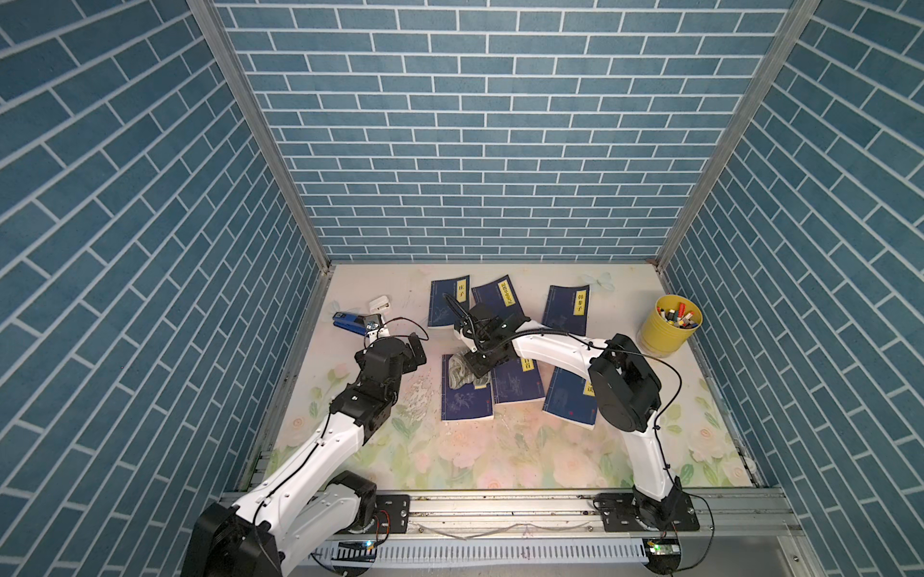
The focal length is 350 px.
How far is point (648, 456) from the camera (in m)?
0.591
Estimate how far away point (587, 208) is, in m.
1.105
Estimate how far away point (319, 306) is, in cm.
113.3
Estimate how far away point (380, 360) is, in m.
0.598
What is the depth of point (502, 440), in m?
0.856
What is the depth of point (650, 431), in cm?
57.3
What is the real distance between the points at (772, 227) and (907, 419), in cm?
42.9
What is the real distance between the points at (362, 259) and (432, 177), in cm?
42.9
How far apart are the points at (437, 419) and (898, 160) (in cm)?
98.9
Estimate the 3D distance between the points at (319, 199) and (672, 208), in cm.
108.9
